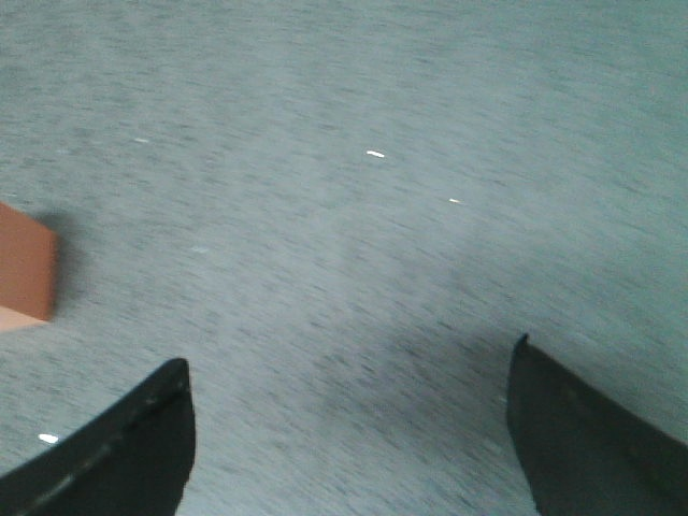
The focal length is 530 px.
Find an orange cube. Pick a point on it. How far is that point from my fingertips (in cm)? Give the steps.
Where the fingertips would meet: pixel (354, 390), depth ~ 11.7 cm
Orange cube: pixel (24, 273), depth ~ 30.6 cm
Forward = object depth - fingertip depth = 30.6 - 11.7 = 18.9 cm
Right of the fingertips ~ -18.4 cm
Down from the fingertips ~ -1.6 cm
Straight-line distance = sqrt(forward**2 + right**2 + down**2) = sqrt(18.9**2 + (-18.4)**2 + (-1.6)**2) = 26.4 cm
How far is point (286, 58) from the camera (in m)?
0.378
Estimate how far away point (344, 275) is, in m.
0.316
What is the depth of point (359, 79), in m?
0.367
